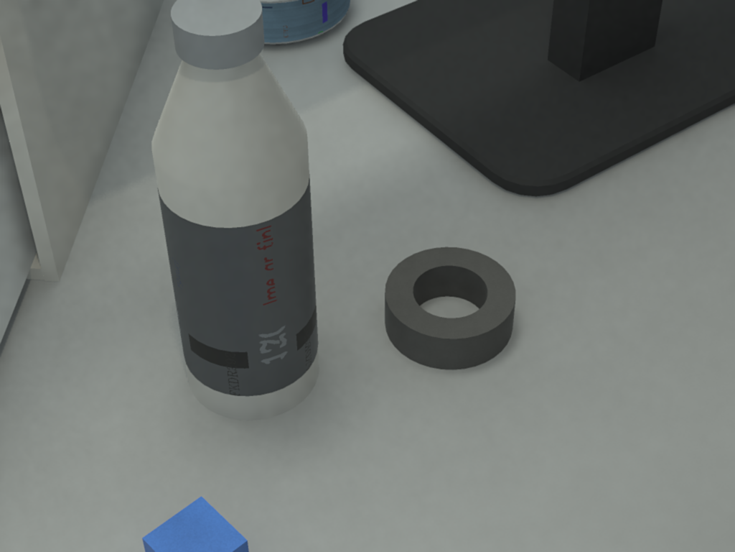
[INFO] distance camera to the spot at 216,333 (mm): 494
[INFO] camera depth of the bottle at 237,216 (mm): 452
[INFO] farther one between the spot at 196,364 and the spot at 708,106: spot at 708,106
[INFO] the spot at 422,428 depth estimate (mm): 524
[INFO] direct distance the spot at 196,364–the bottle at 237,216 (mm): 89
[INFO] depth at the spot at 486,43 (mm): 705
[INFO] camera depth of the spot at 170,35 (mm): 731
[INFO] measured distance the spot at 170,35 to the spot at 317,183 (mm): 157
